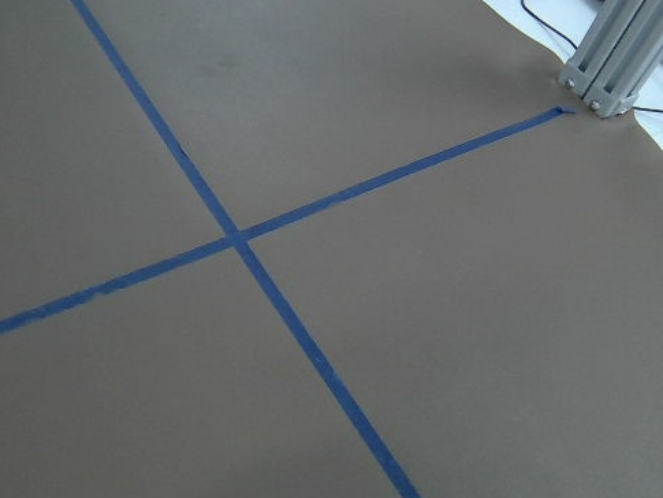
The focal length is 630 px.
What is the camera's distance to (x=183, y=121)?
1.669ft

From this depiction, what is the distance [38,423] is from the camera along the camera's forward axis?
0.34m

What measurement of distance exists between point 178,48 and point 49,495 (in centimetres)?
39.3

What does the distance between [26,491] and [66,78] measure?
337 mm

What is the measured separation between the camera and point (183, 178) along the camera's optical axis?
0.47 metres

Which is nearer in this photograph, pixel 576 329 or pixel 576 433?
pixel 576 433

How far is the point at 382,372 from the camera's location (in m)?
0.40

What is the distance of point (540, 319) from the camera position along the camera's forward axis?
453 mm

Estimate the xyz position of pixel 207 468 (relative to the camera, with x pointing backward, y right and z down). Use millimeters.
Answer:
(-344, -69, 122)

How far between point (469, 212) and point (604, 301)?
4.62 inches

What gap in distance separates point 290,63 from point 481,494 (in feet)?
1.30

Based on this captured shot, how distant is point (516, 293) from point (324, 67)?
0.27m

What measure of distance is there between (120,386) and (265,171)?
0.669ft

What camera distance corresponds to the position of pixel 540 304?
46.2 cm

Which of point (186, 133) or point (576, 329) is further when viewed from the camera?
point (186, 133)

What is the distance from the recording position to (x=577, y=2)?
968mm

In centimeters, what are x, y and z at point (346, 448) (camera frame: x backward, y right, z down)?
(-36.7, 0.9, 11.6)

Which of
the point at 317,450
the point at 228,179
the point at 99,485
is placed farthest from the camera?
the point at 228,179

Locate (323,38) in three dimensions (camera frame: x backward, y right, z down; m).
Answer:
(-0.612, -0.008, -0.200)

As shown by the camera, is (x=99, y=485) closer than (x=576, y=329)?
Yes

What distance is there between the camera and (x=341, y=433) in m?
0.37

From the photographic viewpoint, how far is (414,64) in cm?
61.1

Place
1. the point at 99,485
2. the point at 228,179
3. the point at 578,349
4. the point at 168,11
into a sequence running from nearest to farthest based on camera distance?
the point at 99,485 < the point at 578,349 < the point at 228,179 < the point at 168,11
